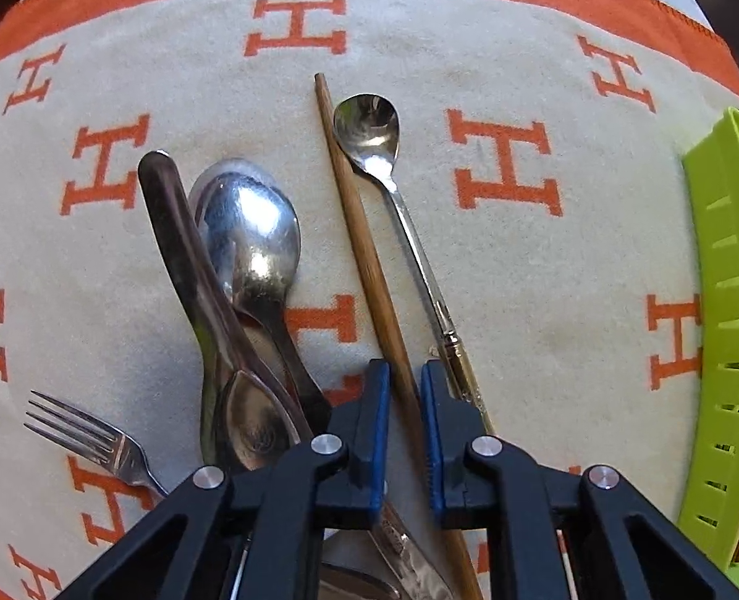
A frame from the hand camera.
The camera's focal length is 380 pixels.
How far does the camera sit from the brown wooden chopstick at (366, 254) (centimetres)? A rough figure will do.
about 13 cm
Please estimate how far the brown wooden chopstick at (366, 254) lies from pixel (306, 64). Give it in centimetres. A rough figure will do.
about 9 cm
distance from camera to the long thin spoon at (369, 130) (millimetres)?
about 131 mm
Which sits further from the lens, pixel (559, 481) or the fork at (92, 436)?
the fork at (92, 436)
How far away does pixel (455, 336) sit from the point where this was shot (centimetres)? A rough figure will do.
about 13 cm
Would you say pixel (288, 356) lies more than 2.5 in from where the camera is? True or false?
true
